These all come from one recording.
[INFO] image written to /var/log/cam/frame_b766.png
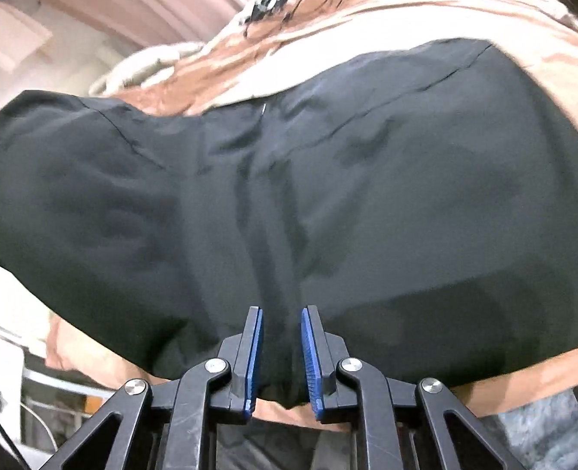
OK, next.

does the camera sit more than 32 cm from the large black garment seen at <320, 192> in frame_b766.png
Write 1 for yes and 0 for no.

0

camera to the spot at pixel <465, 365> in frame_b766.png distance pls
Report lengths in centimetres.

~9.4 cm

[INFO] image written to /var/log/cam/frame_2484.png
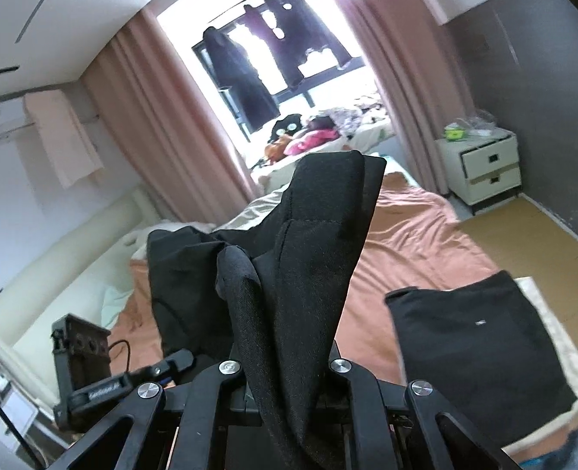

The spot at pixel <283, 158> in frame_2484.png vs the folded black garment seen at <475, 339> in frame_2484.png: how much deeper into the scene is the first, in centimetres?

~182.0 cm

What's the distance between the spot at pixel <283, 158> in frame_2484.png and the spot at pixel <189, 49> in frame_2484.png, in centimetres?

~184.2 cm

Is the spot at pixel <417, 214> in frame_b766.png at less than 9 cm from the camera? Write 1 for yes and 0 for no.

0

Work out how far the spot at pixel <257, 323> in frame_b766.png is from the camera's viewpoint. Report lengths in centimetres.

~10.0 cm

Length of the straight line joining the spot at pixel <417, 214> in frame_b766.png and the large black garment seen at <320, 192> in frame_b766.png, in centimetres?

~7.2 cm

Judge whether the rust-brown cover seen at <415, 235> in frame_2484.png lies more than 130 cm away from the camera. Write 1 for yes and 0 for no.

0

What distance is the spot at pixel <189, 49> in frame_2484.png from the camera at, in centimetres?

~232.5 cm

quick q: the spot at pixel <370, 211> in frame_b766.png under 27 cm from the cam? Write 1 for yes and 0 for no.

1

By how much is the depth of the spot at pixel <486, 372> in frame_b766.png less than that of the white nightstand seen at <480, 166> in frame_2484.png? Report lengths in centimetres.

109.7 cm

